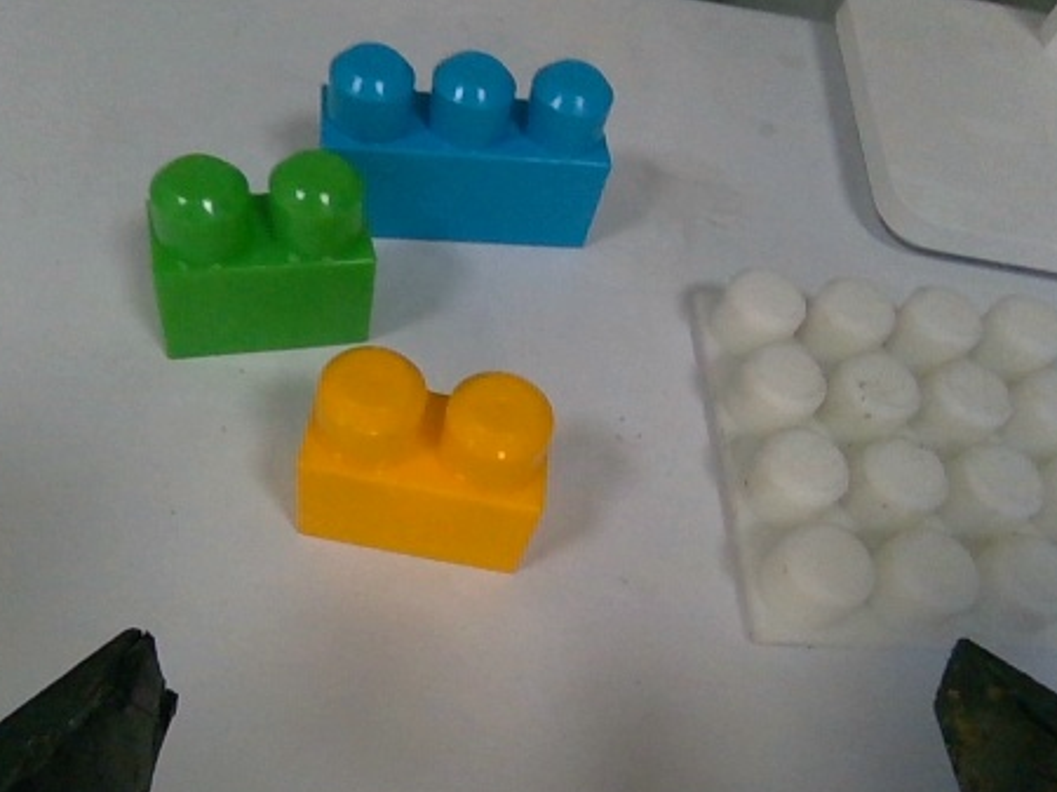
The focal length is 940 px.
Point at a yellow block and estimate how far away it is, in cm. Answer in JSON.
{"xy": [423, 457], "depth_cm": 23.6}
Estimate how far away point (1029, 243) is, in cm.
35.7
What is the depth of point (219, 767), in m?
0.229
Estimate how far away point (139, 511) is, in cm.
26.1
